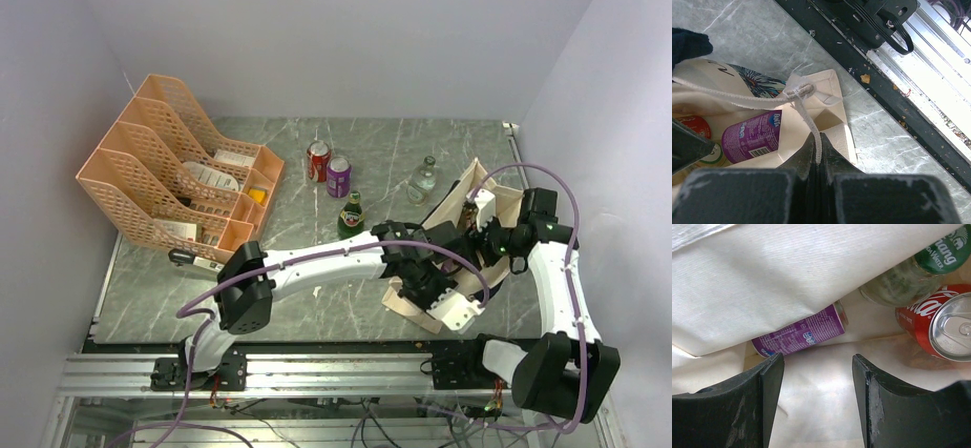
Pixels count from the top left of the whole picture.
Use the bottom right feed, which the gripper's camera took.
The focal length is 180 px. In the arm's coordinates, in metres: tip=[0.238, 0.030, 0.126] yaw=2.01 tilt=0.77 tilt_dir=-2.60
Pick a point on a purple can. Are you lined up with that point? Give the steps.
Purple can: pixel (800, 333)
Where the gripper would land if lowered straight down: (831, 337)
Error right in the image ~ -0.030 m
Error up in the image ~ 0.011 m
Image right, in the arm's axes = (cos(yaw), sin(yaw)) = (cos(2.01), sin(2.01)) = (-0.425, 0.905)
Image up, in the arm's axes = (-sin(yaw), cos(yaw)) = (-0.905, -0.425)
Move = error right * image right + error up * image up = -0.030 * (-0.425, 0.905) + 0.011 * (-0.905, -0.425) = (0.003, -0.032) m
New position = tip + move = (0.238, 0.030) + (0.003, -0.032) = (0.241, -0.002) m
Distance to move = sqrt(0.003**2 + (-0.032)**2) = 0.032 m
Lined up (within 0.02 m)? 0.032 >= 0.02, so no
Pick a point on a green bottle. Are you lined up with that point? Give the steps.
Green bottle: pixel (910, 273)
Where the gripper would land if lowered straight down: (831, 337)
Error right in the image ~ 0.063 m
Error up in the image ~ 0.061 m
Image right, in the arm's axes = (cos(yaw), sin(yaw)) = (cos(2.01), sin(2.01)) = (-0.425, 0.905)
Image up, in the arm's axes = (-sin(yaw), cos(yaw)) = (-0.905, -0.425)
Move = error right * image right + error up * image up = 0.063 * (-0.425, 0.905) + 0.061 * (-0.905, -0.425) = (-0.082, 0.031) m
New position = tip + move = (0.238, 0.030) + (-0.082, 0.031) = (0.156, 0.061) m
Distance to move = sqrt((-0.082)**2 + 0.031**2) = 0.088 m
Lined up (within 0.02 m)? 0.088 >= 0.02, so no
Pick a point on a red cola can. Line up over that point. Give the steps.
Red cola can: pixel (943, 324)
Where the gripper would land if lowered straight down: (831, 337)
Error right in the image ~ 0.098 m
Error up in the image ~ 0.026 m
Image right, in the arm's axes = (cos(yaw), sin(yaw)) = (cos(2.01), sin(2.01)) = (-0.425, 0.905)
Image up, in the arm's axes = (-sin(yaw), cos(yaw)) = (-0.905, -0.425)
Move = error right * image right + error up * image up = 0.098 * (-0.425, 0.905) + 0.026 * (-0.905, -0.425) = (-0.065, 0.078) m
New position = tip + move = (0.238, 0.030) + (-0.065, 0.078) = (0.173, 0.108) m
Distance to move = sqrt((-0.065)**2 + 0.078**2) = 0.102 m
Lined up to begin with (within 0.02 m)? 0.102 >= 0.02, so no
